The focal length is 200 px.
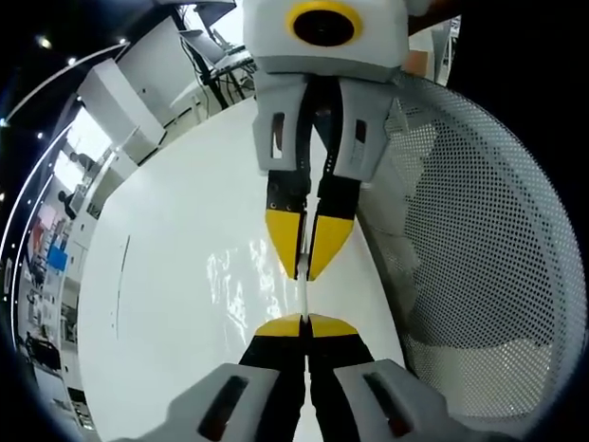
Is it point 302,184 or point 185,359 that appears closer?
point 302,184

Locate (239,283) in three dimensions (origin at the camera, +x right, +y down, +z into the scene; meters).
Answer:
(-0.076, 0.085, 0.262)

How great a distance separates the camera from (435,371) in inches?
5.29

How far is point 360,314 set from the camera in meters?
0.193

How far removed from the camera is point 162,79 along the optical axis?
2.612m

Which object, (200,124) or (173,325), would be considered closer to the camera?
(173,325)

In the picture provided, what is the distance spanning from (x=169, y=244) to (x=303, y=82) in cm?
39.9

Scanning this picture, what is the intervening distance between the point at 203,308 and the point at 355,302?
215mm

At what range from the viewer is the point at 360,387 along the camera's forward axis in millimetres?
45

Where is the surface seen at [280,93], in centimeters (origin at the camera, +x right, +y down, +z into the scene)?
(-0.8, -6.9, 9.4)

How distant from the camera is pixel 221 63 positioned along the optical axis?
0.570m

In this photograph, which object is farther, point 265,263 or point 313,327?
point 265,263

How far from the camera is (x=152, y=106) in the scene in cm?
296.2

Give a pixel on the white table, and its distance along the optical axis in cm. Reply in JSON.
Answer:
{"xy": [156, 305], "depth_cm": 29.3}

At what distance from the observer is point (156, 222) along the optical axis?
16.74 inches

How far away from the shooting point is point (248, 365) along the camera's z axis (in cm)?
6.1

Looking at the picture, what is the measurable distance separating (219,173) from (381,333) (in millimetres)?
416

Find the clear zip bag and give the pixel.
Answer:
(242, 282)

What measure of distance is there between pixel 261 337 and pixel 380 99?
0.443 ft
